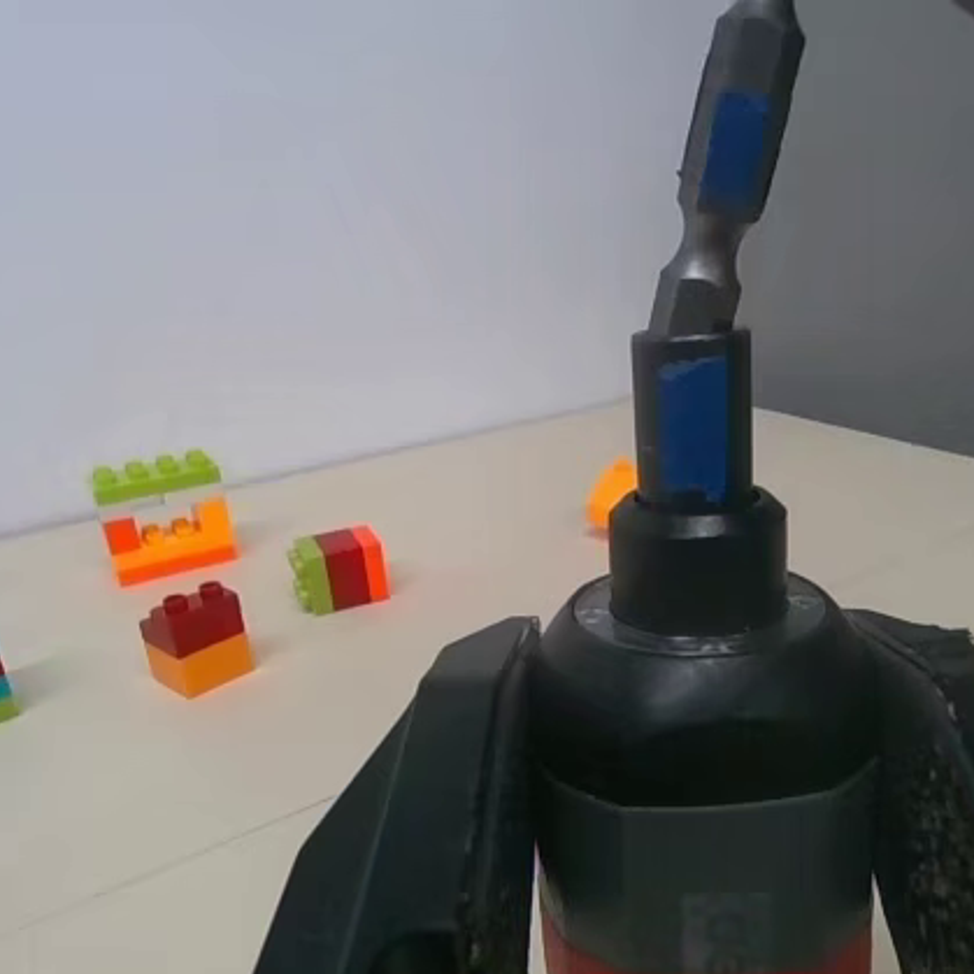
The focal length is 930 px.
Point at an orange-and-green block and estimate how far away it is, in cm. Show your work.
Pixel: (338, 563)
Edges: (294, 579), (383, 561)
Apparent size = sqrt((383 - 294)^2 + (579 - 561)^2) = 91 px
Physical size: about 4.2 cm
Distance = focal length * physical size / apparent size = 930 * 4.2 / 91 = 42.9 cm
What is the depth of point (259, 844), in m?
0.28
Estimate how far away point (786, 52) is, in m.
0.08
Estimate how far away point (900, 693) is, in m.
0.08
